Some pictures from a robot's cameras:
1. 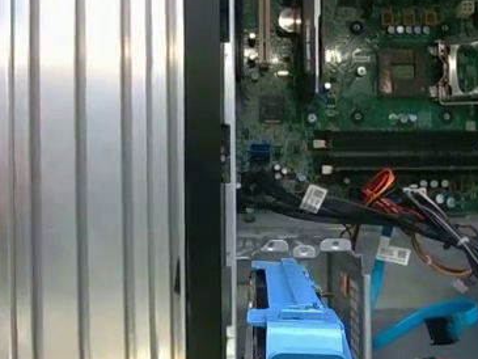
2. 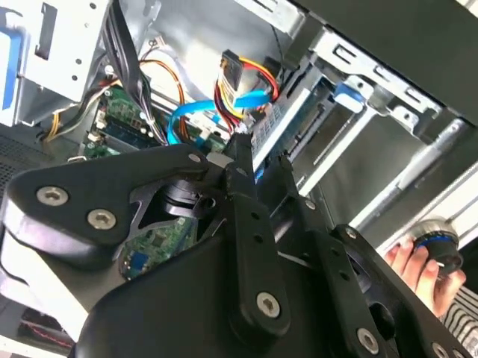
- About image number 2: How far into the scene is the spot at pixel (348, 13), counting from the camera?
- 5 inches
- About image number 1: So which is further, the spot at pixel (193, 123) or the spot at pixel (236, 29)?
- the spot at pixel (236, 29)
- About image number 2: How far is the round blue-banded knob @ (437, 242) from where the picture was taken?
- 16 inches
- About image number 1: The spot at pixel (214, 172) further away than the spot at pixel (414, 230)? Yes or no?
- no
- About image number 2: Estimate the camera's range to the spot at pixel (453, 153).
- 7 inches
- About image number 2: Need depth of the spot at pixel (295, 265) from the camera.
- 3 inches
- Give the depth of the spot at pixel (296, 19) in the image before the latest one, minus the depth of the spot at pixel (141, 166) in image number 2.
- 13 inches
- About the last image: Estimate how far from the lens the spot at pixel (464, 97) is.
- 6 inches
